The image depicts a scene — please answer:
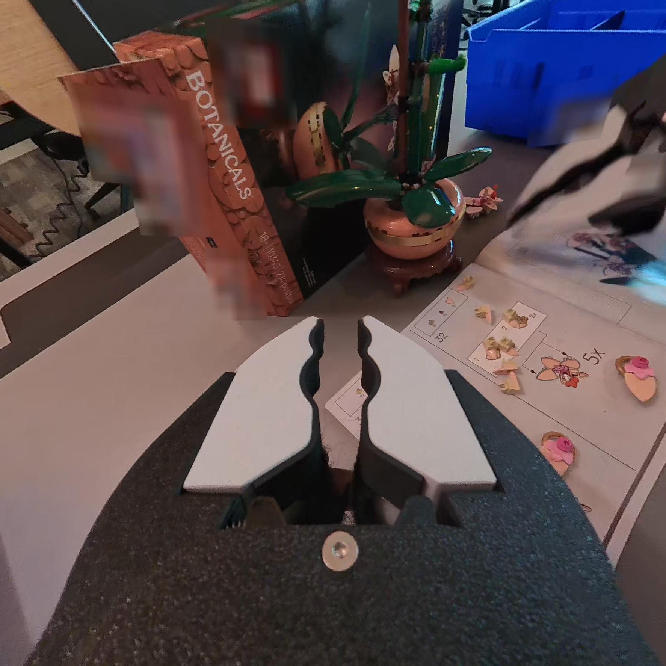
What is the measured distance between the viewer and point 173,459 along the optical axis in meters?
0.07

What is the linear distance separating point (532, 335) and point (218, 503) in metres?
0.25

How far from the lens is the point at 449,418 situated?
76 millimetres

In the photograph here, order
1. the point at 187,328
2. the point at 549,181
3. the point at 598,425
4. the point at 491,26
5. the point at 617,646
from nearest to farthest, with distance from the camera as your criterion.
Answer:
the point at 617,646
the point at 598,425
the point at 549,181
the point at 187,328
the point at 491,26

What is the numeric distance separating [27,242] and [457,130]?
2550 mm

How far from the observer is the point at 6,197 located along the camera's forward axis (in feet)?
8.10

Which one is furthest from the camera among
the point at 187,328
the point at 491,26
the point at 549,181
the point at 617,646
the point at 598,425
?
the point at 491,26

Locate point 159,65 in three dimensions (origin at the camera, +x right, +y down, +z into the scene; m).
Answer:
(-0.081, -0.125, 0.149)

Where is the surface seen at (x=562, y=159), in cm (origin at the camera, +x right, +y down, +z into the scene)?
(17.3, -13.0, 22.6)

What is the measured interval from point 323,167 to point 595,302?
24.2 cm

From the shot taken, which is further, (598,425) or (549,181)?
(549,181)

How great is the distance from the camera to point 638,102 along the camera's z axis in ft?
0.64

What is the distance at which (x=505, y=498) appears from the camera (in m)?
0.06

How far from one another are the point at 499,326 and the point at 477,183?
0.707 ft

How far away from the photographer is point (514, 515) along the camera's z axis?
2.18 inches

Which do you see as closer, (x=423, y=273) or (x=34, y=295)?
(x=423, y=273)

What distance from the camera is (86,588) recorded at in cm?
4.9

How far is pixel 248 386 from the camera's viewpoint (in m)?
0.09

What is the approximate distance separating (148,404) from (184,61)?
0.24 m

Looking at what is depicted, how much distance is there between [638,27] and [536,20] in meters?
0.12

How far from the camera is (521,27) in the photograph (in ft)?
1.36

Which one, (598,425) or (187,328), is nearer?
(598,425)

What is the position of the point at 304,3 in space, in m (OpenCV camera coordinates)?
(-0.015, -0.183, 0.175)
